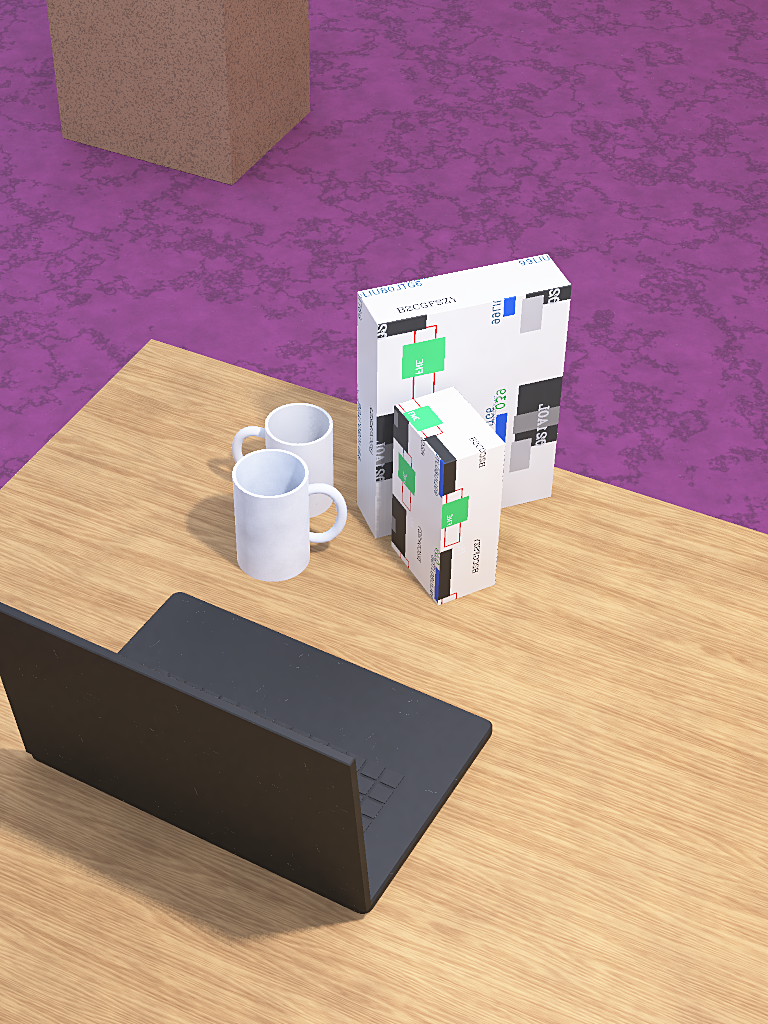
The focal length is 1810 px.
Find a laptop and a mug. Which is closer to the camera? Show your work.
Laptop: pixel (240, 753), depth ≈ 138.5 cm
Mug: pixel (280, 518), depth ≈ 171.6 cm
Compare the depths: 138.5 < 171.6
Closer: laptop
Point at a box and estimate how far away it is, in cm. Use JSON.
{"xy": [473, 353], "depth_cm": 170.5}
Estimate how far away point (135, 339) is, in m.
3.560
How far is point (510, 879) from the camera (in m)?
1.506
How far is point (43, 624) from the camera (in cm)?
141.3
